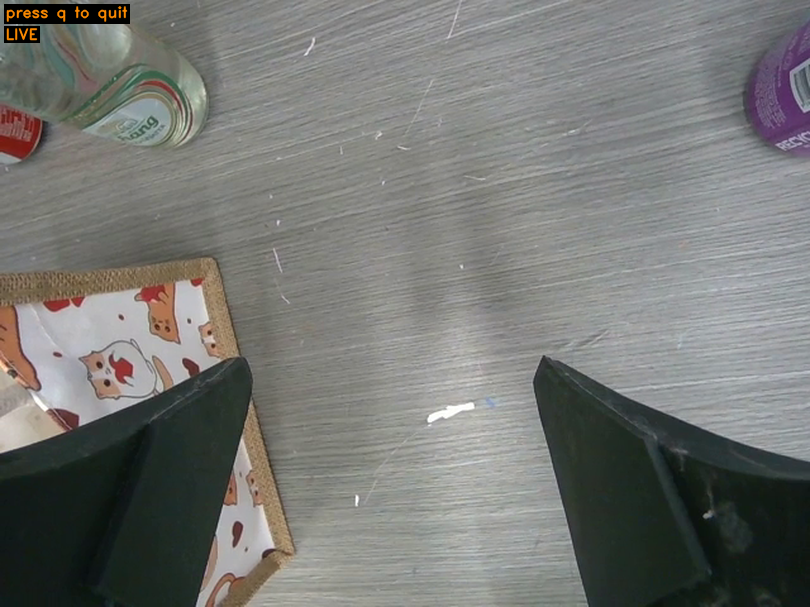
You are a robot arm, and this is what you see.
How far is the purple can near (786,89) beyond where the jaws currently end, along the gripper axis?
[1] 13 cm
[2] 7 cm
1
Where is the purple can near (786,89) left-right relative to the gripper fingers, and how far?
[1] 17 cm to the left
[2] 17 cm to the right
2
